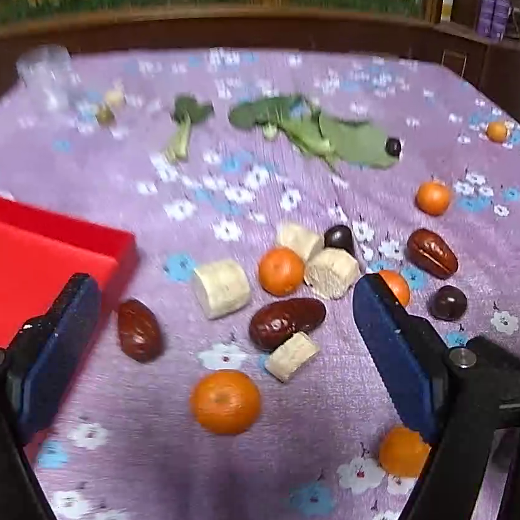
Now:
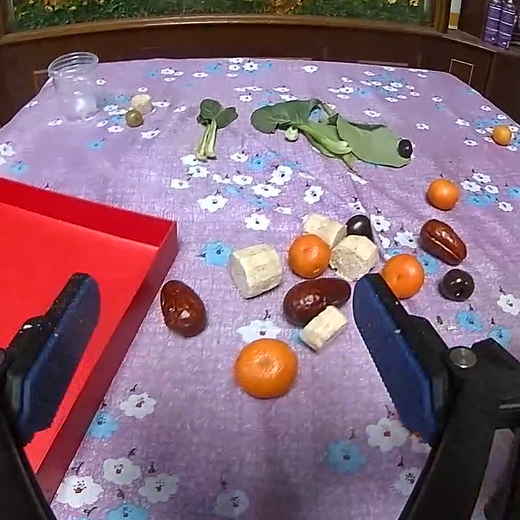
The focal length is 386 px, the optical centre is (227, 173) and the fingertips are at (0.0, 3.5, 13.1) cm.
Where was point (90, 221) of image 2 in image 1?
[50, 230]
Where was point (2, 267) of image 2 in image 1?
out of view
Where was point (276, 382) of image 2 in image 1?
[234, 420]
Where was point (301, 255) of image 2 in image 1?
[271, 271]
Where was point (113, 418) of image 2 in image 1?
[63, 448]
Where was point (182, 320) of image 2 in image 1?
[136, 346]
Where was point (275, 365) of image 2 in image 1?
[232, 401]
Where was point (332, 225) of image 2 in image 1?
[308, 236]
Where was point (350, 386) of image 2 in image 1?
[322, 421]
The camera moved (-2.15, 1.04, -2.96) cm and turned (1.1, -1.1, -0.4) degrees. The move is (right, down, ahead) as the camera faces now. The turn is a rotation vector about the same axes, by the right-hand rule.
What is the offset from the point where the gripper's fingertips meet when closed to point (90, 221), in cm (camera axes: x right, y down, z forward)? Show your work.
In image 1: (50, 230)
Lens distortion: too large to triangulate
Depth: about 32.4 cm
Right of the camera: about -12.1 cm
Down from the camera: about 4.2 cm
Offset = (right, down, depth) - fingertips = (-12.1, 4.2, 32.4) - (0.0, 3.5, 13.1) = (-12.1, 0.7, 19.3) cm
Between the fingers? no
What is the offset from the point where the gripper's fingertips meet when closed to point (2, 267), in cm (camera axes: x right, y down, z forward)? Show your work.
In image 1: out of view, so can't triangulate
Depth: about 28.0 cm
Right of the camera: about -19.1 cm
Down from the camera: about 8.0 cm
Offset = (right, down, depth) - fingertips = (-19.1, 8.0, 28.0) - (0.0, 3.5, 13.1) = (-19.1, 4.5, 14.9) cm
Between the fingers? no
